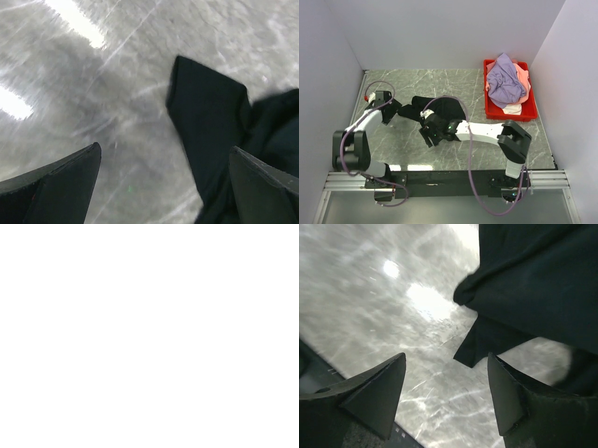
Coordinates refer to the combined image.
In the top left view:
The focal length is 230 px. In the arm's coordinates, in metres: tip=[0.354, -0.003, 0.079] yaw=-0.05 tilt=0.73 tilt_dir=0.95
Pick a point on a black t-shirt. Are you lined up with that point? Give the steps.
Black t-shirt: at (213, 111)
Spot straight below the gripper: (135, 124)
Offset right in the picture ≈ 0.085 m
Offset up in the picture ≈ 0.005 m
Picture right, in the arm's axes = (cos(yaw), sin(yaw)) = (cos(-0.05), sin(-0.05)) = (0.999, -0.050)
Picture up, in the arm's axes = (-sin(yaw), cos(yaw)) = (0.050, 0.999)
Move = offset right × picture right + offset up × picture up = 0.085 × (0.999, -0.050) + 0.005 × (0.050, 0.999) = (0.085, 0.001) m
Goal = tip + move = (0.354, -0.003) + (0.085, 0.001) = (0.439, -0.002) m
Length of the move = √(0.085² + 0.001²) = 0.085 m
Lined up (within 0.02 m)? 0.085 ≥ 0.02, so no
